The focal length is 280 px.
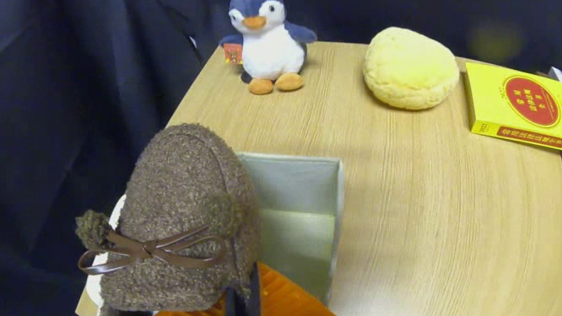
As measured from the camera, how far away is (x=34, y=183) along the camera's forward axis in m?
0.48

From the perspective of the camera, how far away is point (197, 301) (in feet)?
0.32

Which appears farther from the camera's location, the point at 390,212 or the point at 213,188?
the point at 390,212

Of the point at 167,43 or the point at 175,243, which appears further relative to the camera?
the point at 167,43

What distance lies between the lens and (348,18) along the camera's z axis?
2.001 ft

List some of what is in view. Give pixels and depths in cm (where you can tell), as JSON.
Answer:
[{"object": "penguin plush", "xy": [267, 42], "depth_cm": 45.6}, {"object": "brown fuzzy shoe", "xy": [181, 210], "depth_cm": 13.0}, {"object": "open storage box", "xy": [302, 210], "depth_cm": 35.1}, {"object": "yellow book", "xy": [521, 105]}, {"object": "wooden table", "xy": [456, 237], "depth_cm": 32.2}, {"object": "round yellow cushion", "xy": [410, 68], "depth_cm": 37.5}]

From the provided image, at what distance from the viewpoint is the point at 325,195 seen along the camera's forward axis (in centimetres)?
30.4

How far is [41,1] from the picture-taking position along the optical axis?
0.40 m

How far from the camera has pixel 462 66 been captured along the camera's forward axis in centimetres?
48.8

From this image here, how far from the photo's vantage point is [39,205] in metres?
0.48

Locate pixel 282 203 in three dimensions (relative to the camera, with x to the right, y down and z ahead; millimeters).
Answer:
(2, 65, 340)

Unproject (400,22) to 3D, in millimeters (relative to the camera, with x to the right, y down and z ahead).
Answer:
(303, -371, 553)

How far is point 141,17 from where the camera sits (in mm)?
673

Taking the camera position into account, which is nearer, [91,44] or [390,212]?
[390,212]

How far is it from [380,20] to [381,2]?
5.6cm

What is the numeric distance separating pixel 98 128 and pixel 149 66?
0.29 meters

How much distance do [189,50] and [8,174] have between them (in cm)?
72.7

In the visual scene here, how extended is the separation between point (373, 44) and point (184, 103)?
0.41 metres
